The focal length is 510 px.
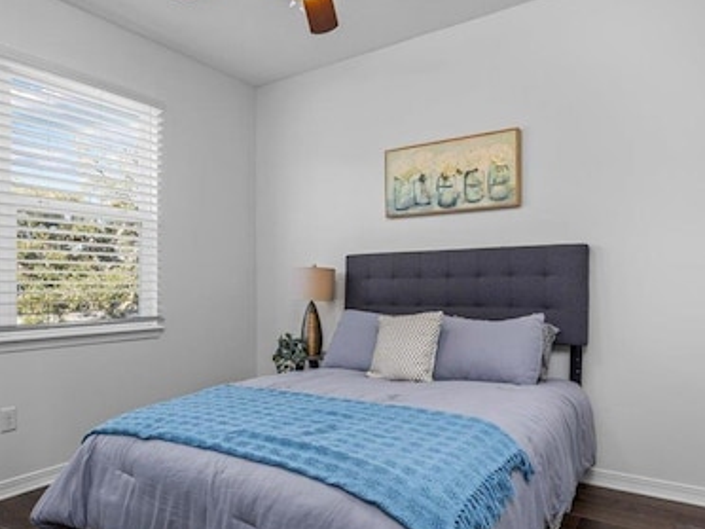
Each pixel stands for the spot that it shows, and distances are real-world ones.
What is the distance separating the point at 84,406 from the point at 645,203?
340 cm

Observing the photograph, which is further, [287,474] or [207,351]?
[207,351]

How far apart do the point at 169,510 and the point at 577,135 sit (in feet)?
9.20

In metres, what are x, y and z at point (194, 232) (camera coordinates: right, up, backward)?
(-1.18, 0.23, -3.75)

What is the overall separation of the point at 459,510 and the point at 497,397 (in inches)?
42.0

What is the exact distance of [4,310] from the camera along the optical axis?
2651mm

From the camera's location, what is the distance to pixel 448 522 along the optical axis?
1242 mm

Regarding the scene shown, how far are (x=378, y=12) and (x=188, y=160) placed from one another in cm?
163

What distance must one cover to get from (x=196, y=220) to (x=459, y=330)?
2083mm

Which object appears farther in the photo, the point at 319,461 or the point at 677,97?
the point at 677,97

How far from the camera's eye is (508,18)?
3284 mm

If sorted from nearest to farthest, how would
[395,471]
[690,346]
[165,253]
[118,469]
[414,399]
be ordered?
1. [395,471]
2. [118,469]
3. [414,399]
4. [690,346]
5. [165,253]

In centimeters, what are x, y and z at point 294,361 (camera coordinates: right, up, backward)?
(-42, -70, -360)

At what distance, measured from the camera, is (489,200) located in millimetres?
3266

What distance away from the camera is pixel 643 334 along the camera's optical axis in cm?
282

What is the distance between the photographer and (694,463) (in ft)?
8.73

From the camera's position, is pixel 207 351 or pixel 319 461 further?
pixel 207 351

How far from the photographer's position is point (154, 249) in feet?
11.3

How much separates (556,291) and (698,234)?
0.71 meters

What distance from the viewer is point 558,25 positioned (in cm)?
313

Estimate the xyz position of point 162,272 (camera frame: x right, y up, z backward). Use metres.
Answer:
(-1.33, -0.06, -3.48)

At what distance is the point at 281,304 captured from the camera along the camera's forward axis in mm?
4159

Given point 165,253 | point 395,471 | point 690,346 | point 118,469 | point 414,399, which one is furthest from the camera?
point 165,253
